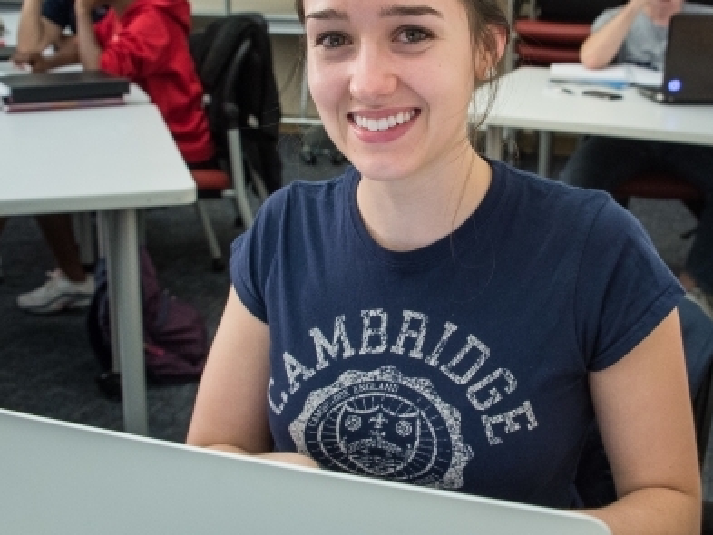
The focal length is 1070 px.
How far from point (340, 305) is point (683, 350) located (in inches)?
14.0

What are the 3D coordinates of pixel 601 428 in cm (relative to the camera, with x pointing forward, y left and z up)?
(106, -24, -16)

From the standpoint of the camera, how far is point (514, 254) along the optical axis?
41.3 inches

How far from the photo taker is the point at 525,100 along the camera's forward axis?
10.0 feet

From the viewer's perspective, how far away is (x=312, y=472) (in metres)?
0.58

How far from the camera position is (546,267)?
1036 mm

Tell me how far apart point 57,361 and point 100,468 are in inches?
99.1

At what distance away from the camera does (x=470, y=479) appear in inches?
41.8

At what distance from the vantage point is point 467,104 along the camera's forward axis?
1.05 metres

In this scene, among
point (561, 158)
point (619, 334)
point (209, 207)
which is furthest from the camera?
point (561, 158)

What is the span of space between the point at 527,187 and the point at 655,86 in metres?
2.32

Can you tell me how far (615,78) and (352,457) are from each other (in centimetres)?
250

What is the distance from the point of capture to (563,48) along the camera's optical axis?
5.15m

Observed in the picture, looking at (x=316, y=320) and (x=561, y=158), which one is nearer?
(x=316, y=320)

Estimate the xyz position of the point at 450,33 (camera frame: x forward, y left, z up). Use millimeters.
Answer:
(1011, -90, 224)

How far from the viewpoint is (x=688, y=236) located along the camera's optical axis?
4049 millimetres

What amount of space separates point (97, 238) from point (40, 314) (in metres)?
0.42

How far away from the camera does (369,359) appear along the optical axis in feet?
3.49

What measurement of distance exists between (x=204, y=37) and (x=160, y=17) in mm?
466

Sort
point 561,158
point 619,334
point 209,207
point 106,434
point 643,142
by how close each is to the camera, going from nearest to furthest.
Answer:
point 106,434
point 619,334
point 643,142
point 209,207
point 561,158

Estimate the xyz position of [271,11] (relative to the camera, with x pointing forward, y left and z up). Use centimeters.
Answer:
(594, 47, 143)

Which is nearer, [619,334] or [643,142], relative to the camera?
[619,334]

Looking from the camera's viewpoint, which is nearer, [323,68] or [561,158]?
[323,68]
